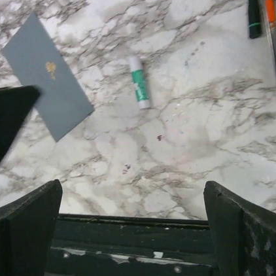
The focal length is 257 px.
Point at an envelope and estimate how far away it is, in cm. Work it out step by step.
Position in the image: (55, 84)
Endpoints: (17, 30), (75, 125)
Size in the image = sqrt((75 - 17)**2 + (125 - 30)**2) = 111 px
Actual size ~ 22.1 cm
Distance from the camera = focal length * actual size / size in the image = 257 * 22.1 / 111 = 51.2 cm
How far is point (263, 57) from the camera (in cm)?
34.9
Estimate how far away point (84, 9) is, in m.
0.437
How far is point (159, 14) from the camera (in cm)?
39.2
